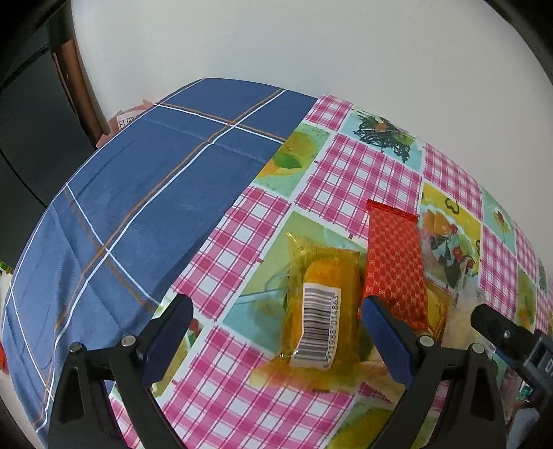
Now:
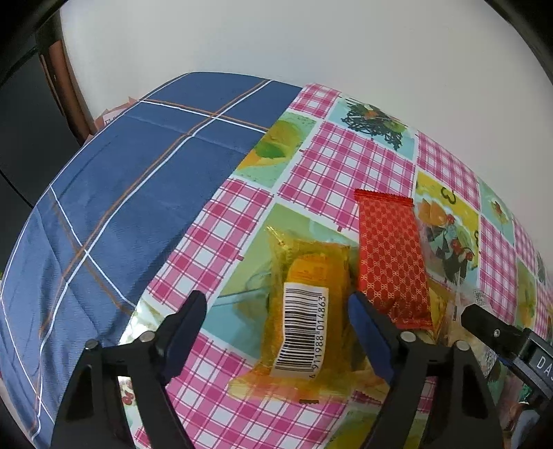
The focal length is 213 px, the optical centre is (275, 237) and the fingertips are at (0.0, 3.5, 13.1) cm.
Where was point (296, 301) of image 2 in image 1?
[314, 299]
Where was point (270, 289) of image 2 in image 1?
[288, 289]
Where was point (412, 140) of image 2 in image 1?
[419, 152]
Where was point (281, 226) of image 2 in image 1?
[298, 232]
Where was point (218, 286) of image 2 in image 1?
[240, 286]
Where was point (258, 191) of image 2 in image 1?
[276, 200]
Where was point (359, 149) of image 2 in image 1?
[370, 161]
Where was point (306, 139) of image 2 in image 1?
[321, 150]
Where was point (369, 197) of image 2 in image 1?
[379, 208]
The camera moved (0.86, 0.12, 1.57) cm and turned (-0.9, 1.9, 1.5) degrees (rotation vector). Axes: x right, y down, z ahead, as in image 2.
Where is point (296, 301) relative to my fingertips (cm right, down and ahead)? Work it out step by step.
Match in image 1: (314, 299)
Lens distortion: too large to triangulate
Estimated depth ≈ 10.1 cm
Right of the camera ≈ 1.0 cm
Down from the camera ≈ 3.2 cm
Offset = (right, down, depth) − fingertips = (1.0, 3.2, 10.1) − (0.0, 3.5, 13.1) = (1.0, -0.3, -3.0) cm
Would the fingertips close on that exact spot? maybe
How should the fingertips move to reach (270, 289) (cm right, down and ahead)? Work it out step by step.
Match in image 1: (288, 289)
Lens distortion: too large to triangulate
Estimated depth ≈ 14.6 cm
Right of the camera = (x − centre x) × depth / focal length = (270 − 275) × 14.6 / 213 = -0.3 cm
Down from the camera = (y − centre y) × depth / focal length = (289 − 237) × 14.6 / 213 = 3.6 cm
Offset = (right, down, depth) − fingertips = (-0.3, 3.6, 14.6) − (0.0, 3.5, 13.1) = (-0.3, 0.1, 1.5) cm
Would the fingertips close on that exact spot? maybe
